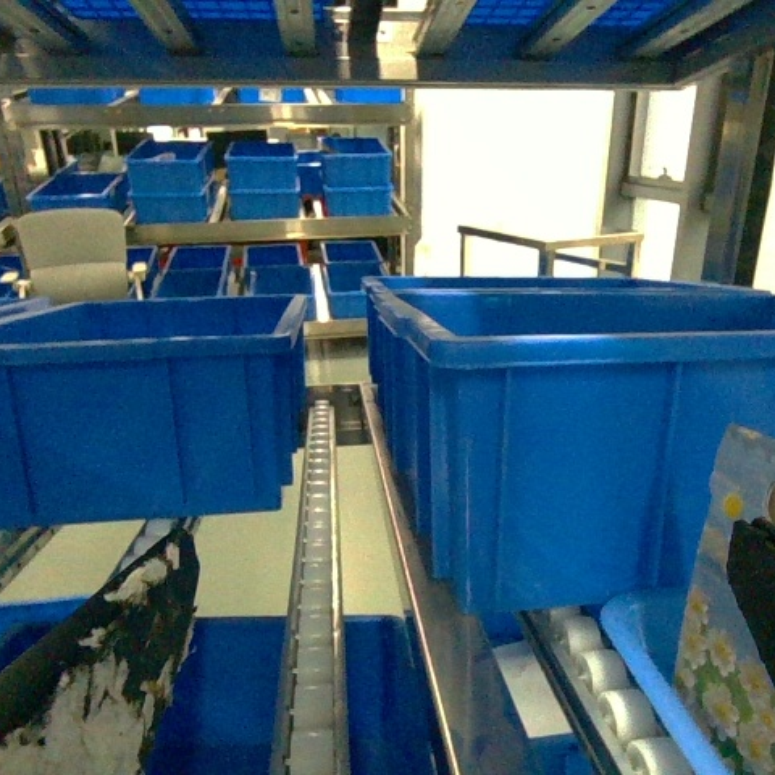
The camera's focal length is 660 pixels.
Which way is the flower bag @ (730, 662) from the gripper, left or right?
Right
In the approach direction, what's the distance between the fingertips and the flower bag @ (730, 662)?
11.5 centimetres
